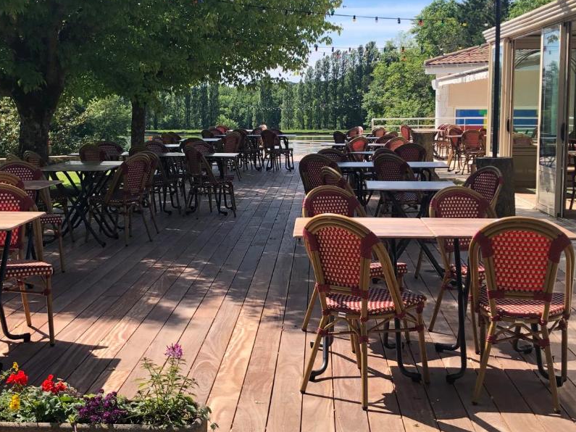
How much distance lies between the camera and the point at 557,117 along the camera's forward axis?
10236 millimetres

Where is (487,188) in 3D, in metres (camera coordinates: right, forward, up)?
(1.58, 6.59, 0.22)

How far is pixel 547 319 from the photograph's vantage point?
3849mm

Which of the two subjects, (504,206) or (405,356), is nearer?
(405,356)

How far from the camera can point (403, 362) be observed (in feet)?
14.6

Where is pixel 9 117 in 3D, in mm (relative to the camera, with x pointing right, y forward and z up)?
(-7089, 20895, 2501)

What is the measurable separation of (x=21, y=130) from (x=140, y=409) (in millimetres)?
8971

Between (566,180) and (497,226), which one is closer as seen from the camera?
(497,226)

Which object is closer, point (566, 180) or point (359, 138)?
point (566, 180)

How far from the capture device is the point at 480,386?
153 inches

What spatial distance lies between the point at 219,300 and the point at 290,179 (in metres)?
10.1

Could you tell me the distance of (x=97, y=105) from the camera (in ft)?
81.8

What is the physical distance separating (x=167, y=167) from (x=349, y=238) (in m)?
8.66

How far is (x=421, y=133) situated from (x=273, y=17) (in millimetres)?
4678

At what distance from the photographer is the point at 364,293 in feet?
12.6

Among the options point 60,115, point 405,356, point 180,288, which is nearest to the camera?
point 405,356

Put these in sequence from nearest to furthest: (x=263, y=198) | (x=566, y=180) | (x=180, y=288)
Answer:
(x=180, y=288)
(x=566, y=180)
(x=263, y=198)

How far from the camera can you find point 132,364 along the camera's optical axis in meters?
4.40

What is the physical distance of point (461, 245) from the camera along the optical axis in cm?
571

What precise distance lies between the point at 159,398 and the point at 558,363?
244 centimetres

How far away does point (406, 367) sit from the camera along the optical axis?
4.42 metres

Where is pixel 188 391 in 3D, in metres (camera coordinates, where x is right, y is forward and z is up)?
(-0.48, 3.99, -0.85)

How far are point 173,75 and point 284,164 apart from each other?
5800 millimetres
